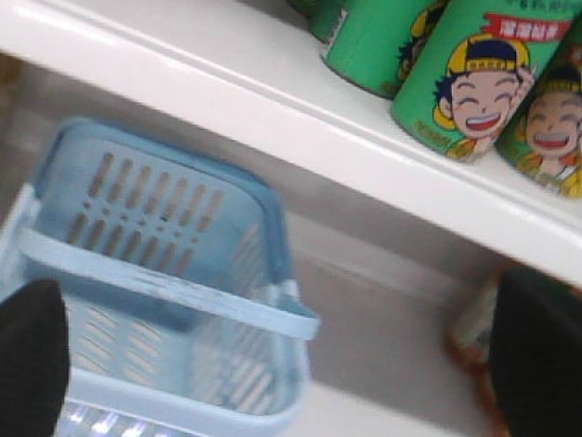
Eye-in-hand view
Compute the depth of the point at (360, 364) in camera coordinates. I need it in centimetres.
72.6 centimetres
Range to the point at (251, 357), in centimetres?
47.7 centimetres
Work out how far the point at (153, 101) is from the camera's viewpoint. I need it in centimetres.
35.7 centimetres
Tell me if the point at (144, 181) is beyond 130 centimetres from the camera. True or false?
false
